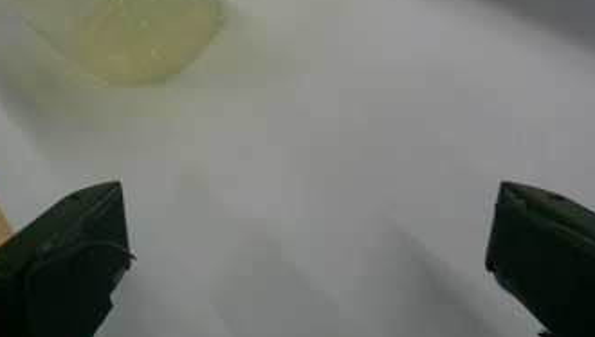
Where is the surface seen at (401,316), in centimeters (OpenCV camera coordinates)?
(3.1, 4.4, 11.7)

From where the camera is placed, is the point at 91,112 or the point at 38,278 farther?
the point at 91,112

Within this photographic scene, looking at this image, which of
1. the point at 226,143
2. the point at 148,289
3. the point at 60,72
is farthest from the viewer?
the point at 60,72

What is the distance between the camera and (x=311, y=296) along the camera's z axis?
0.121 m

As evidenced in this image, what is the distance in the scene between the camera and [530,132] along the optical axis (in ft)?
0.481

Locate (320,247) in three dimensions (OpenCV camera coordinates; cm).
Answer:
(0.7, 2.6, 12.8)

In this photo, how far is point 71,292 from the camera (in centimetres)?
6.5

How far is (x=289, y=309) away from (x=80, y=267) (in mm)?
68

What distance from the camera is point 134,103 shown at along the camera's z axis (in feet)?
0.526

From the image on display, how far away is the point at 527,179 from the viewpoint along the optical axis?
13.8 centimetres

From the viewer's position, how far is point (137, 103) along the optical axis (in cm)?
16.0

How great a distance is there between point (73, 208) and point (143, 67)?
0.113 metres

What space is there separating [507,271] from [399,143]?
0.224ft

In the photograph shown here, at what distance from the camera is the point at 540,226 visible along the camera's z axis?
0.252 feet

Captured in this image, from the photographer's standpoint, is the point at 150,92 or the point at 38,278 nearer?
the point at 38,278

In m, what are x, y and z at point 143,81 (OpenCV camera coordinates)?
(-0.067, -0.037, 0.166)

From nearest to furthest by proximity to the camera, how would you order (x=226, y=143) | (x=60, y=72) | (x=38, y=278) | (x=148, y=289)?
(x=38, y=278) < (x=148, y=289) < (x=226, y=143) < (x=60, y=72)

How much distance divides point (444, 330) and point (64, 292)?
0.100m

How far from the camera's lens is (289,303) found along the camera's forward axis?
0.120 meters

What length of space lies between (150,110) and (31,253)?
10.7 centimetres

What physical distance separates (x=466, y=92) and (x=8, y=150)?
0.602 feet

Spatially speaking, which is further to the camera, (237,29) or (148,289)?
(237,29)

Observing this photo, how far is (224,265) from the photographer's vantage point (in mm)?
126
